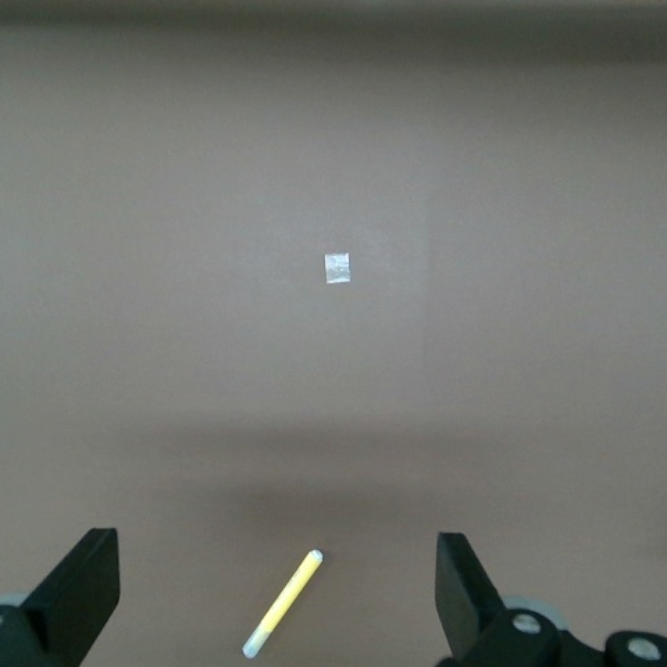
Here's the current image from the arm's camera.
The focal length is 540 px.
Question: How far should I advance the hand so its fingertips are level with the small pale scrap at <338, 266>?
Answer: 397 mm.

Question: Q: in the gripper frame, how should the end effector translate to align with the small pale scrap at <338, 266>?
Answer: 36 mm right and 103 mm up.

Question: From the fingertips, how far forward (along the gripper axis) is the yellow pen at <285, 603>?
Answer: 369 mm.

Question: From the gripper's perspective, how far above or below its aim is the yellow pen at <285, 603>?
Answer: 244 mm down.

